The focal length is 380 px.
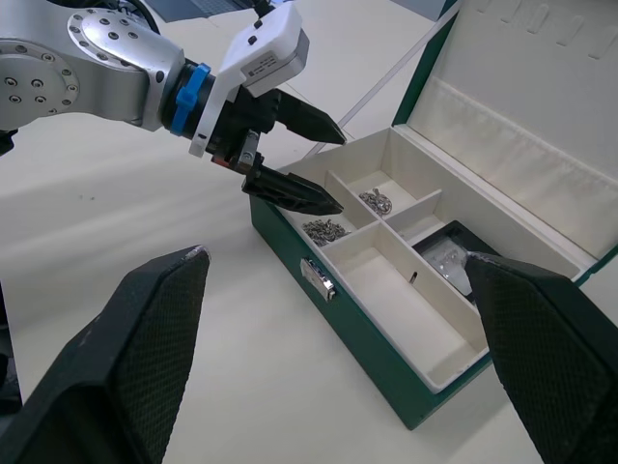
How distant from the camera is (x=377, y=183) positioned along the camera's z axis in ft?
1.352

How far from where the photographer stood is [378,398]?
10.43 inches

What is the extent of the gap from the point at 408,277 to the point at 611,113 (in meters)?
0.188

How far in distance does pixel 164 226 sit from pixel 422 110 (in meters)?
0.280

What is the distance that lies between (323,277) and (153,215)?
0.665 feet

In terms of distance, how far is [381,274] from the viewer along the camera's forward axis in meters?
0.332

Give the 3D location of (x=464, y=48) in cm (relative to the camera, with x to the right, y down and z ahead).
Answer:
(13.9, -16.3, 33.1)

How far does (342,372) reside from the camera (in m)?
0.276

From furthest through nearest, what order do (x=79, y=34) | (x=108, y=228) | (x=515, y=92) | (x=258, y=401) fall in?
(x=108, y=228) → (x=515, y=92) → (x=258, y=401) → (x=79, y=34)

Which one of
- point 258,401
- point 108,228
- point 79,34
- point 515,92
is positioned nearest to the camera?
point 79,34

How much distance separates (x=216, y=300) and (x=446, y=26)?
31.2 cm

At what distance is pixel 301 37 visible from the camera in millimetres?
218

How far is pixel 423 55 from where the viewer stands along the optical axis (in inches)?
13.73

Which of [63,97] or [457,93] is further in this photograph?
[457,93]

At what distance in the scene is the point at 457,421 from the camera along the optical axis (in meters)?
0.256

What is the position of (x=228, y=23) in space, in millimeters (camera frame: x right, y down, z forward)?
(-150, -391, 700)

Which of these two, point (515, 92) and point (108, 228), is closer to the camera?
point (515, 92)

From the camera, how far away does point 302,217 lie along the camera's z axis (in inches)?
14.66

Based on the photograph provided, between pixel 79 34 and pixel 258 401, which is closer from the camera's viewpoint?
pixel 79 34

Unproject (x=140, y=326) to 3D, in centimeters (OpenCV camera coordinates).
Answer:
(-2.8, 1.6, 6.3)

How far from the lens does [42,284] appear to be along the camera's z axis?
0.316 m

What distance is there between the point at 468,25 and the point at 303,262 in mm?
251

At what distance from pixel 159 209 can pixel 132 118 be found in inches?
5.70
